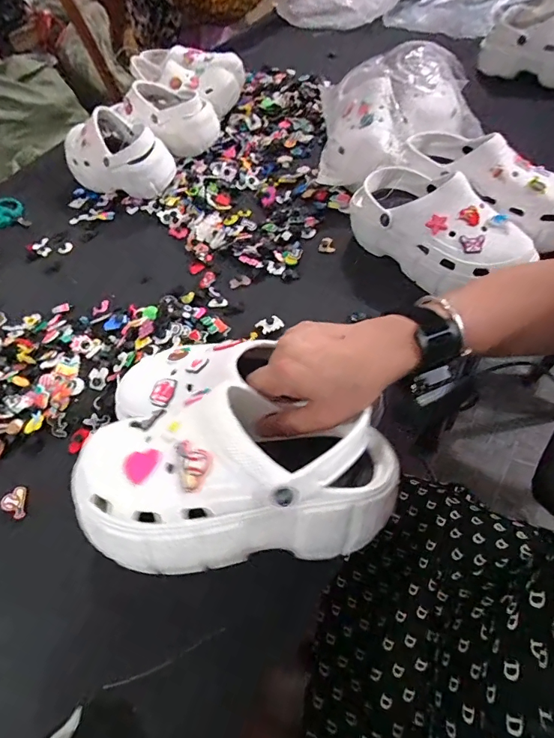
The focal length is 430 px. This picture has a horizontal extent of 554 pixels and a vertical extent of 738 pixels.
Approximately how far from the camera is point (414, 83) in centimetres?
68.6

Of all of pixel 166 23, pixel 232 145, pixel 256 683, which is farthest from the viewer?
pixel 166 23

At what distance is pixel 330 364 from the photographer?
32.7 cm

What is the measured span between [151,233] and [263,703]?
69.6 cm

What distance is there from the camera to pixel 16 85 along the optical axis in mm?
1694

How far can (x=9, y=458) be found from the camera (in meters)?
0.518

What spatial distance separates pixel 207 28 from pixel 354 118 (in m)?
0.851

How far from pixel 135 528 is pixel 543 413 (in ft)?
4.200

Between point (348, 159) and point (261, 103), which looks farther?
point (261, 103)

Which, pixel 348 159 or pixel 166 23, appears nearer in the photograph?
pixel 348 159

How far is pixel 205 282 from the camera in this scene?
0.627 metres

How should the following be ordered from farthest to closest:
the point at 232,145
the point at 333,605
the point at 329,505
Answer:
the point at 232,145, the point at 333,605, the point at 329,505

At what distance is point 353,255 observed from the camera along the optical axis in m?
0.630

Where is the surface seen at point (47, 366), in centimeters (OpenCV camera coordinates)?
(-31.0, -0.4, 58.0)

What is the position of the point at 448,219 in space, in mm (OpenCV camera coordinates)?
(207, -180, 516)

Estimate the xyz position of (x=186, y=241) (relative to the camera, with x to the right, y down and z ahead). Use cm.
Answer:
(-14.7, -20.7, 69.5)

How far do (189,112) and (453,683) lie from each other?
0.905 metres

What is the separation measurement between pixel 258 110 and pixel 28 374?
0.680m

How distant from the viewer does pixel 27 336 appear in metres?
0.609

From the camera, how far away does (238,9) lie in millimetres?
1058

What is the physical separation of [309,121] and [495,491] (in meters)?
1.032

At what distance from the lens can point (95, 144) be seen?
748 mm

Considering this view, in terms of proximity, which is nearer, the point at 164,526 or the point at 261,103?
the point at 164,526
